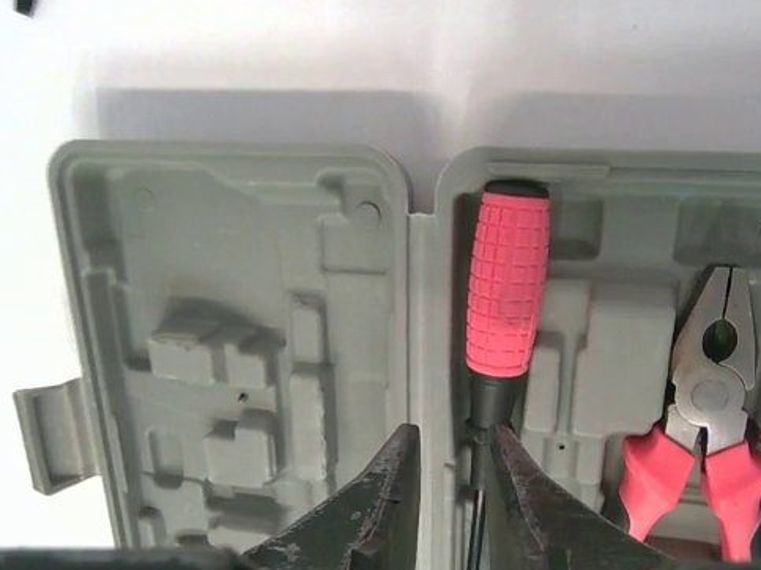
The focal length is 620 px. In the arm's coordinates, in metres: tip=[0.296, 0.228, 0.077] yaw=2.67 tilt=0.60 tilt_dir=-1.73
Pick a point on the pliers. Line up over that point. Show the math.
Pliers: at (714, 344)
Where the gripper would land: (480, 376)
Offset right in the image: about 0.069 m
Offset up in the image: about 0.012 m
Image right, in the arm's axes = (cos(yaw), sin(yaw)) = (cos(2.67), sin(2.67)) = (-0.891, 0.454)
Image up, in the arm's axes = (-sin(yaw), cos(yaw)) = (-0.454, -0.891)
Move = offset right * image right + offset up * image up = 0.069 * (-0.891, 0.454) + 0.012 * (-0.454, -0.891) = (-0.067, 0.021) m
Target = tip + move = (0.296, 0.228) + (-0.067, 0.021) = (0.229, 0.249) m
Length of the move = sqrt((-0.067)^2 + 0.021^2) = 0.070 m
Lined up to begin with (within 0.02 m)? 0.070 >= 0.02, so no
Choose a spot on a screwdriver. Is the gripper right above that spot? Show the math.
Screwdriver: at (511, 232)
Where the gripper would land: (480, 376)
Offset right in the image: about 0.008 m
Offset up in the image: about 0.043 m
Image right, in the arm's axes = (cos(yaw), sin(yaw)) = (cos(2.67), sin(2.67)) = (-0.891, 0.454)
Image up, in the arm's axes = (-sin(yaw), cos(yaw)) = (-0.454, -0.891)
Move = offset right * image right + offset up * image up = 0.008 * (-0.891, 0.454) + 0.043 * (-0.454, -0.891) = (-0.027, -0.035) m
Target = tip + move = (0.296, 0.228) + (-0.027, -0.035) = (0.269, 0.193) m
Length of the move = sqrt((-0.027)^2 + (-0.035)^2) = 0.044 m
Lined up (within 0.02 m)? 0.044 >= 0.02, so no
